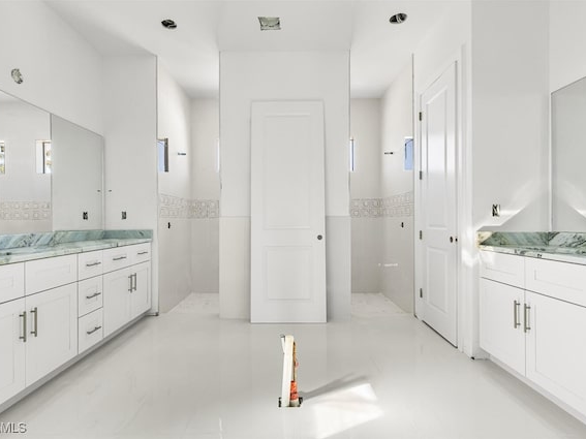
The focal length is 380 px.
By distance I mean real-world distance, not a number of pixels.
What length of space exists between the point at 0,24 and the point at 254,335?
10.0 ft

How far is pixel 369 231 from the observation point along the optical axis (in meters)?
5.44

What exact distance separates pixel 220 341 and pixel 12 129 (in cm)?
227

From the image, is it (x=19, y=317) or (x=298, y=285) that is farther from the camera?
(x=298, y=285)

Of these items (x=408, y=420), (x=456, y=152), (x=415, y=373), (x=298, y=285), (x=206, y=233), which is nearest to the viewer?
(x=408, y=420)

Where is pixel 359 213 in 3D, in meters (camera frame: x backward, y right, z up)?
(-5.47, 0.96, 0.09)

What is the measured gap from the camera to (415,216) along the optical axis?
4.01 metres

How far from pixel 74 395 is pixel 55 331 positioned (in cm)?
41

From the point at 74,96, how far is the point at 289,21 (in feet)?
7.04

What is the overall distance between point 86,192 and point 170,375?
2167mm

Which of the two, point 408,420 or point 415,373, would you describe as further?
point 415,373

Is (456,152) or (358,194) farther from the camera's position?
(358,194)

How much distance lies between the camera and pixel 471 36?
9.24 ft

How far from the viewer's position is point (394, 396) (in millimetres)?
2183

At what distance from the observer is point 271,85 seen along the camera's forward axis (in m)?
3.91

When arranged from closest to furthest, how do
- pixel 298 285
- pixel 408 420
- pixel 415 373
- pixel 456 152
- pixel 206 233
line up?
pixel 408 420, pixel 415 373, pixel 456 152, pixel 298 285, pixel 206 233

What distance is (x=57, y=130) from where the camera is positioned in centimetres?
324

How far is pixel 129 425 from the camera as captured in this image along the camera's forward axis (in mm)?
1856

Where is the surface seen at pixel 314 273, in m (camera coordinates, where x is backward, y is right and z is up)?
(-3.80, 0.22, -0.54)

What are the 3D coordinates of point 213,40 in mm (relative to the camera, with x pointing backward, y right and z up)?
(-3736, -795, 1783)

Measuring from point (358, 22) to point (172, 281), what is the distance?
346 centimetres

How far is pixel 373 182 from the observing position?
546 cm

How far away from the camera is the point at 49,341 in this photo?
2235 millimetres
